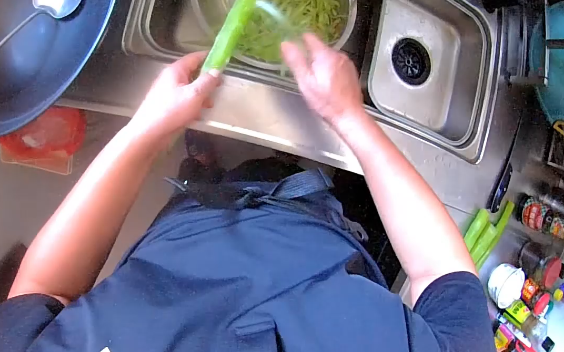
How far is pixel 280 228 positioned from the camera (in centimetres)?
29.6

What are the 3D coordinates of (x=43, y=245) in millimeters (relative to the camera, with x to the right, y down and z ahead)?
(-245, 69, 263)

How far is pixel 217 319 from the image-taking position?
0.212m

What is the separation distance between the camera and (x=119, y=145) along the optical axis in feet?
1.016

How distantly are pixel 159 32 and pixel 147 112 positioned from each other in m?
0.507

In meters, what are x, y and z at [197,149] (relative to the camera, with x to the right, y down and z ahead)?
(-0.330, -0.105, 1.244)

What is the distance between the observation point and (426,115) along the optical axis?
711 mm

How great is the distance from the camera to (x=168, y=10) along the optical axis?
662 mm

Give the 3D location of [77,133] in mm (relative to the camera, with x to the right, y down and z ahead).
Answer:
(-428, -103, 586)

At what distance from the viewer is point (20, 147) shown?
0.577 m

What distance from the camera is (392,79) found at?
70.2cm

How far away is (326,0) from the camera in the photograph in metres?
0.662

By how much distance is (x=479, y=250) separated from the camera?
633 millimetres
